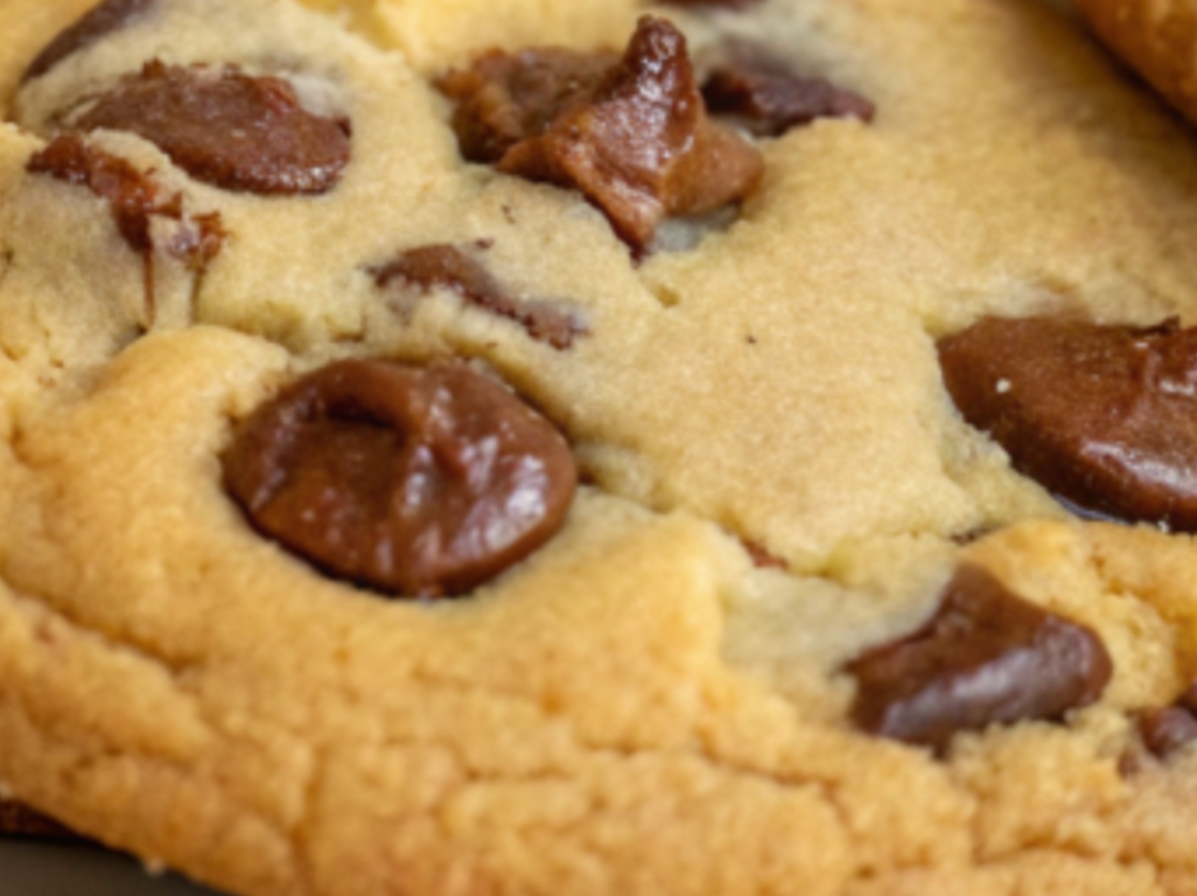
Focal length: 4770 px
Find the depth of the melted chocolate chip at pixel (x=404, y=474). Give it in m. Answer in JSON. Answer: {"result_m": 0.200}
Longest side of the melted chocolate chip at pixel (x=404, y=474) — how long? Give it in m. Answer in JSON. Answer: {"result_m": 0.015}
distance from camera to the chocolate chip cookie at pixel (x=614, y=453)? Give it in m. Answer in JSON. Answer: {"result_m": 0.207}
